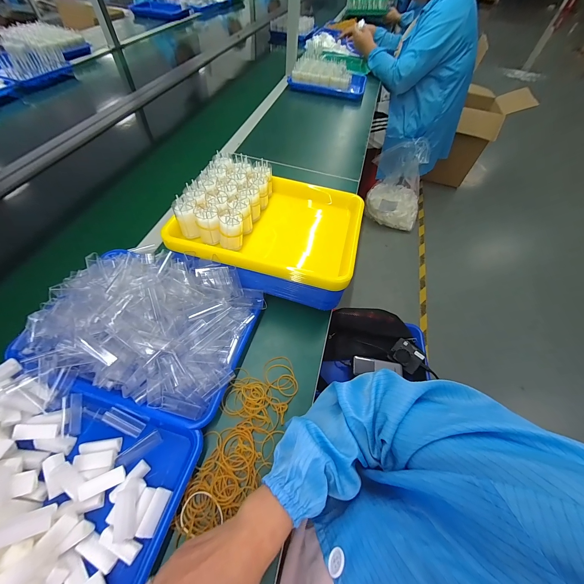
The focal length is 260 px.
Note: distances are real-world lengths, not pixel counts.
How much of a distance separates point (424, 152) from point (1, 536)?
1.85 meters

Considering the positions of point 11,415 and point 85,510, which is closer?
point 85,510

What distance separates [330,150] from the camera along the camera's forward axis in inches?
49.20

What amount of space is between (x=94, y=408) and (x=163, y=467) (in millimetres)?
133

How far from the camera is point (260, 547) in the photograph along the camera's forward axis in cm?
24.0

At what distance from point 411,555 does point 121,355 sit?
0.39 metres

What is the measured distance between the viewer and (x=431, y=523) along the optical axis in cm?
20.9

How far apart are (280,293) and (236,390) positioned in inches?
6.95

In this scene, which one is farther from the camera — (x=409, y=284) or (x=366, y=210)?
(x=366, y=210)

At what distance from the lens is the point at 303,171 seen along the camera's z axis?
0.80 meters

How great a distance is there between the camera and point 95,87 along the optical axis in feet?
4.29

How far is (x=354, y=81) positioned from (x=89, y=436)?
5.155 ft

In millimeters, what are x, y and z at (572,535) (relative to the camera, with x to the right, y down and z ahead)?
(148, 128, 134)

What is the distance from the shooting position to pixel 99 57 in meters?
1.28

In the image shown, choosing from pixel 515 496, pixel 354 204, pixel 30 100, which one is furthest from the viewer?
pixel 30 100

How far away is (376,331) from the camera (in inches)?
29.51

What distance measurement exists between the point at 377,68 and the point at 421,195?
102.7cm

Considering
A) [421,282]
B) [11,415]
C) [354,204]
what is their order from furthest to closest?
1. [421,282]
2. [354,204]
3. [11,415]

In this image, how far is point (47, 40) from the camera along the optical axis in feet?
3.63

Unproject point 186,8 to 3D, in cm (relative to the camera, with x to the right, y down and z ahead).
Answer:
(-75.1, -201.1, 181.1)

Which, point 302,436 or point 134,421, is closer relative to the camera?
point 302,436

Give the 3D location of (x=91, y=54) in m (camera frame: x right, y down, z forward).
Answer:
(-0.976, -1.152, 1.242)

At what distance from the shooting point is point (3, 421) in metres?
0.33
